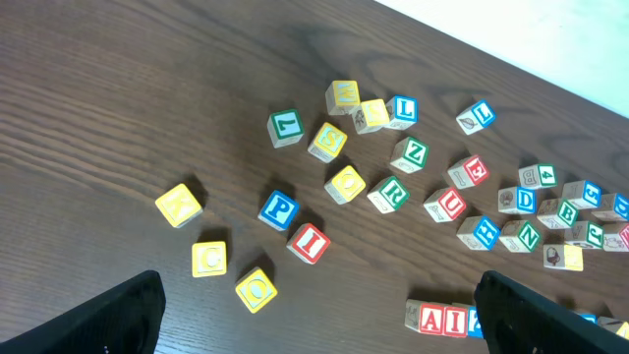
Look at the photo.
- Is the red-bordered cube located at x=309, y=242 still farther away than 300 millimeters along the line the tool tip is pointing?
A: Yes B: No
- B
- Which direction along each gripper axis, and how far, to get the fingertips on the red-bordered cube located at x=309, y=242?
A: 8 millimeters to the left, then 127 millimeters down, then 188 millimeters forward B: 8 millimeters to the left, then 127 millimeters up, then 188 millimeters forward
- A
